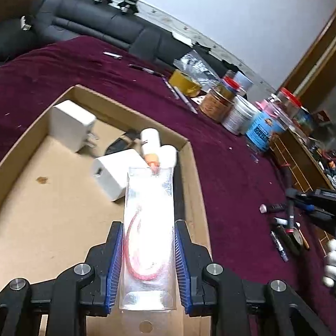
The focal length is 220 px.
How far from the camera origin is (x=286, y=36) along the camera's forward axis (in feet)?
4.915

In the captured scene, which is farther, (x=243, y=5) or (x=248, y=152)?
(x=243, y=5)

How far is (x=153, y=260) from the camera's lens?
104 mm

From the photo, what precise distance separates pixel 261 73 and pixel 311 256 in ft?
5.884

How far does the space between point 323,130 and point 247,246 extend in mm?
1523

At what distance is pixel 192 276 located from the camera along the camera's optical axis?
0.072 m

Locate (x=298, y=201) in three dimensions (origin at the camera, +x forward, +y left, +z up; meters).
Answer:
(0.336, -0.237, -0.057)

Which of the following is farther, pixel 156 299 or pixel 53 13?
pixel 53 13

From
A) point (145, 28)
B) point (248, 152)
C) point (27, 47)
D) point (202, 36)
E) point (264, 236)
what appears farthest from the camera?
point (202, 36)

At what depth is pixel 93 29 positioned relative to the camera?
1.208 meters

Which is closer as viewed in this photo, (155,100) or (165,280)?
(165,280)

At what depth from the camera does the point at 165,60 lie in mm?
1412

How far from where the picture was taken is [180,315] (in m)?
0.172

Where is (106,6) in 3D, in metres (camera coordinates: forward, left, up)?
(1.199, 0.409, 1.186)

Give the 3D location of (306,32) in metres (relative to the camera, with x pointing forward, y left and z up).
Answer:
(1.441, -1.364, 1.278)

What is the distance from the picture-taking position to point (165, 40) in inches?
53.75

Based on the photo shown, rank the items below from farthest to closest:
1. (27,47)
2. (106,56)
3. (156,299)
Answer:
(27,47), (106,56), (156,299)

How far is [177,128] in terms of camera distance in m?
0.448

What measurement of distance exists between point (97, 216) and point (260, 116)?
59.4cm

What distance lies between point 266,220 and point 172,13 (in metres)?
1.656

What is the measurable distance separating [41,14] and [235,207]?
5.453 feet

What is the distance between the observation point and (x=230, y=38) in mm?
1548

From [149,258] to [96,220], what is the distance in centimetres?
10.7
